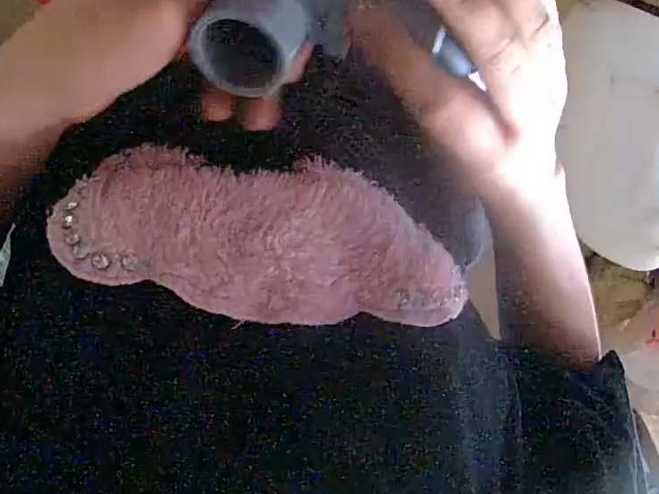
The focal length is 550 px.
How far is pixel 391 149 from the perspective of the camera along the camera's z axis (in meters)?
0.28

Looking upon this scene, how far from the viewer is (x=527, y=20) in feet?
0.54

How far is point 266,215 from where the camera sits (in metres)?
0.20

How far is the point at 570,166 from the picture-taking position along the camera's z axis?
672 millimetres

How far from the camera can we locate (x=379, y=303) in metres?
0.21
